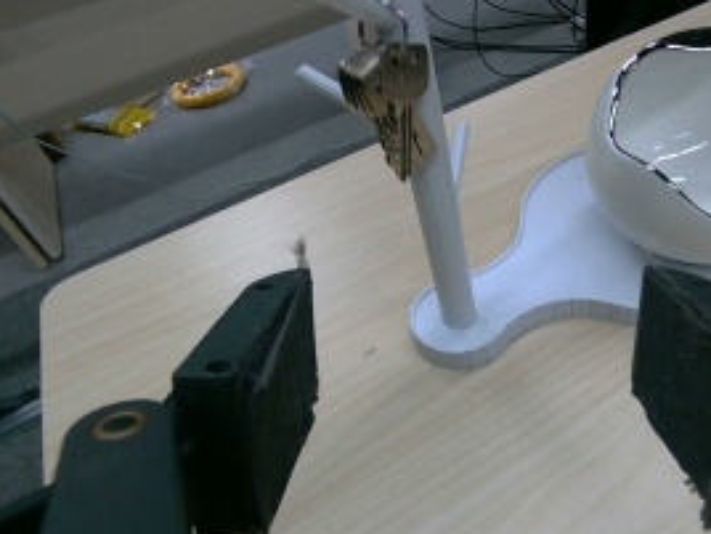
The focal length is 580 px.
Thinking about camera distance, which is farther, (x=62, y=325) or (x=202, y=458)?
(x=62, y=325)

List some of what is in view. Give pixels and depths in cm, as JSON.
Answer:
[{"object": "white stand", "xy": [433, 197], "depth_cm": 26.4}]

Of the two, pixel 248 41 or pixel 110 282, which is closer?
pixel 110 282

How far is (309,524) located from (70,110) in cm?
165.3

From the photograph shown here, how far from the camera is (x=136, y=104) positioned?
254.6 cm

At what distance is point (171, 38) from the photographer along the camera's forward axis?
1.62 metres

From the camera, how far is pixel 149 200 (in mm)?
1987

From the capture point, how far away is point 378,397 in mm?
323

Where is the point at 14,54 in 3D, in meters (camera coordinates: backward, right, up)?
(-1.542, -0.833, 0.526)

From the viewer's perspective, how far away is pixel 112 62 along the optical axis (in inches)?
63.57

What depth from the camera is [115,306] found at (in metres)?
0.44

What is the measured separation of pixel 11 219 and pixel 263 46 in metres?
0.93

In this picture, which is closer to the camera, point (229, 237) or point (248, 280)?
point (248, 280)

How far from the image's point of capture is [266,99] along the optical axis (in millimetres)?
2345

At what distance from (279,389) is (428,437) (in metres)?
0.23

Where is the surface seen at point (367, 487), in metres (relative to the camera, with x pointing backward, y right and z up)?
(-0.287, 0.007, -0.109)

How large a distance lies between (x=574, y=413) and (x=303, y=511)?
144 millimetres

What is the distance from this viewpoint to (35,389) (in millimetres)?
1492
